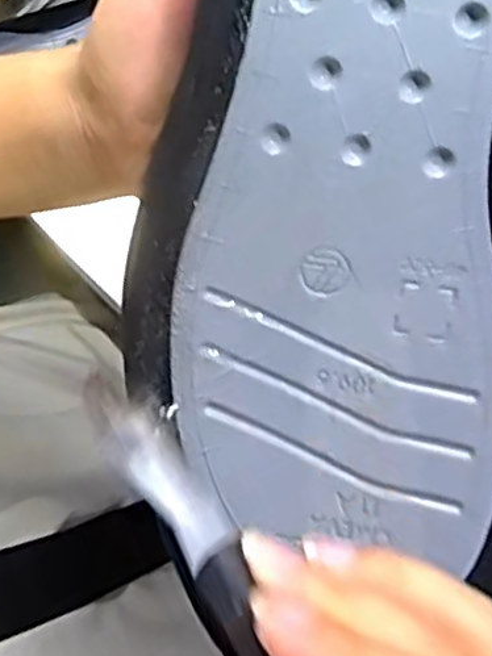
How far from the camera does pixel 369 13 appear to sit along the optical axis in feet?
0.629

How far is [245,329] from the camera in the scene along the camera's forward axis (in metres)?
0.234

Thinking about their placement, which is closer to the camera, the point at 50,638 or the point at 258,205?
the point at 258,205

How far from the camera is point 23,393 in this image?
0.475m

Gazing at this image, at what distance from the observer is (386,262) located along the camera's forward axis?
0.224 metres

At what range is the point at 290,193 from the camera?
21.6cm

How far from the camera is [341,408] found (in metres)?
0.241

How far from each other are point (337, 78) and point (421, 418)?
0.326ft

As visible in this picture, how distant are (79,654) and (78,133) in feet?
0.785

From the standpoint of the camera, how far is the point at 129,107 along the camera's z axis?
20.8cm

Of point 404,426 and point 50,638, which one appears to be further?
point 50,638

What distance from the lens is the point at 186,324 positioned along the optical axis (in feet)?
0.764

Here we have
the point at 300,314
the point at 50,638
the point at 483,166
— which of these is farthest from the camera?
the point at 50,638

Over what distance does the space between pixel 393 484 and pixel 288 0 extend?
139mm

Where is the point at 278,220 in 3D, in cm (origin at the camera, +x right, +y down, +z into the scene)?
(0.9, -3.0, 22.0)

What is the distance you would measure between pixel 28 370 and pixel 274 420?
0.929 ft

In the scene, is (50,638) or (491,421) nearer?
(491,421)

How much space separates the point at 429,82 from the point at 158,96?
2.79 inches

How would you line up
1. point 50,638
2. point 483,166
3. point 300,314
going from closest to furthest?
point 483,166 < point 300,314 < point 50,638

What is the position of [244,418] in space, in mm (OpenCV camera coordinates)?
(-1, 24, 244)

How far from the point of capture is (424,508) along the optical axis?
9.63 inches

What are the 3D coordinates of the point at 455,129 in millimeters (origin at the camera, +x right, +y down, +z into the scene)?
(55, -52, 204)
